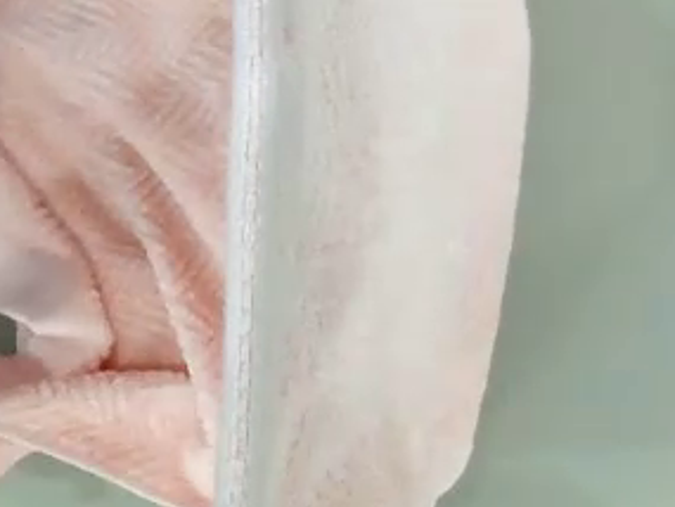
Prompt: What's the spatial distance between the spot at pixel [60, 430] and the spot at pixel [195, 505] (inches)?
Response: ~3.8 inches

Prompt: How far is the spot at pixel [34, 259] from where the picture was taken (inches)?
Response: ~19.3 inches

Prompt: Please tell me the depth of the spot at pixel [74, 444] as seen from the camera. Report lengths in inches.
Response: ~19.6 inches

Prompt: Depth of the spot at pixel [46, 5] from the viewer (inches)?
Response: ~19.1 inches

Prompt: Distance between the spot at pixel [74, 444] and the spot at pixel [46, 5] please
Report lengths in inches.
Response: ~10.6 inches

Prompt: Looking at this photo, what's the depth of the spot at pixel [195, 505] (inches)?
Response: ~20.0 inches

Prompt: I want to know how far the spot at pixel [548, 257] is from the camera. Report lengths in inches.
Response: ~18.7 inches

